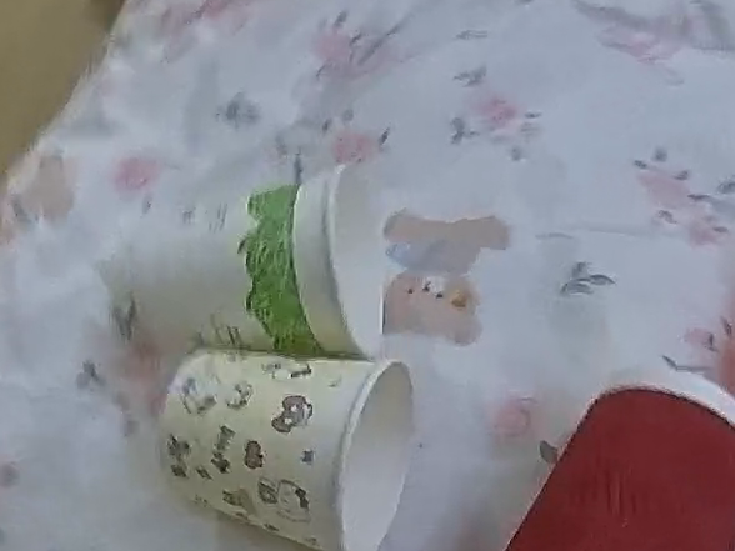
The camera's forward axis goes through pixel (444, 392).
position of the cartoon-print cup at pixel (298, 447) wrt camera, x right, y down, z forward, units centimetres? (-3.5, 1.9, 22.9)
